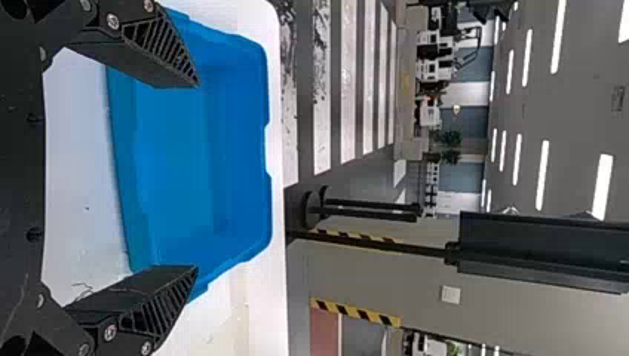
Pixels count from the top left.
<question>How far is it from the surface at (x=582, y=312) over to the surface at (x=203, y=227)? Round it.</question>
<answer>2.61 m</answer>
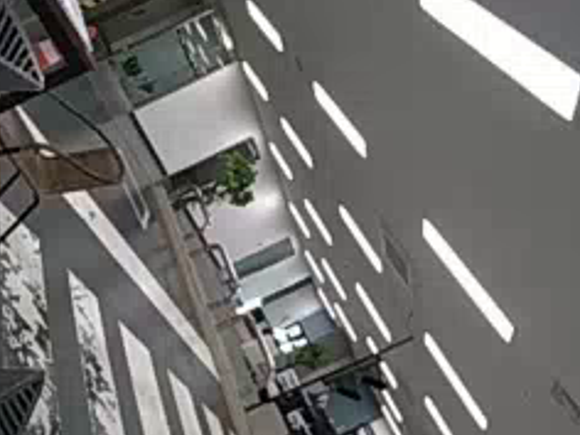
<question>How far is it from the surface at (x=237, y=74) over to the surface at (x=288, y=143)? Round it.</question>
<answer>1.80 m</answer>
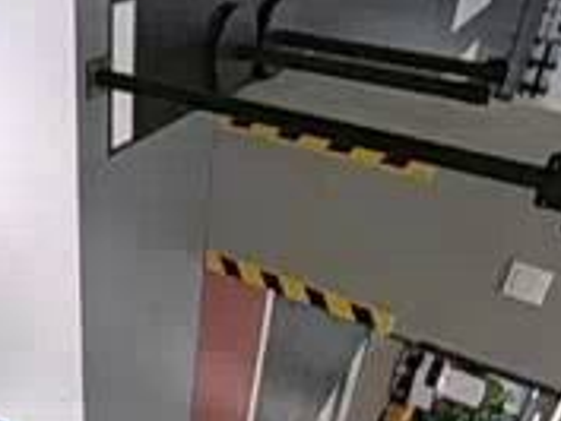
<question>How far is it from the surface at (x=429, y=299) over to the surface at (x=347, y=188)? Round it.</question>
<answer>0.49 m</answer>
